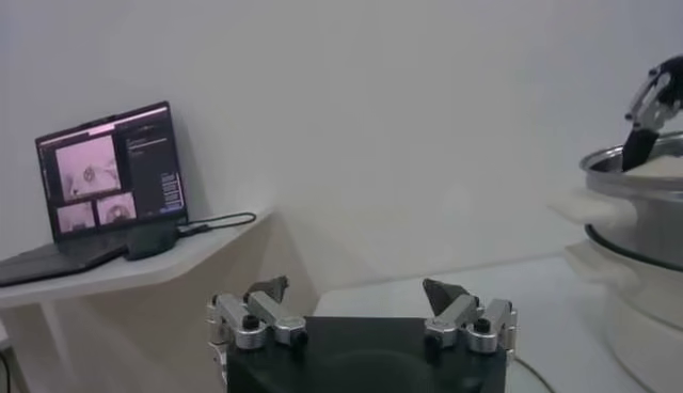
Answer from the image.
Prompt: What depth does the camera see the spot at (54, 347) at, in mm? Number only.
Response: 933

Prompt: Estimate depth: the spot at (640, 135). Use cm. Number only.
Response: 34.4

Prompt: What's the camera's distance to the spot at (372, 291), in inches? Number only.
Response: 27.2

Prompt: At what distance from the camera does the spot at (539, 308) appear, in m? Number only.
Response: 0.511

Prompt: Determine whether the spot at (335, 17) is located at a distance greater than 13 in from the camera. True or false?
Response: true

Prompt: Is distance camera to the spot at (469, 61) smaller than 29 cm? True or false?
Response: false

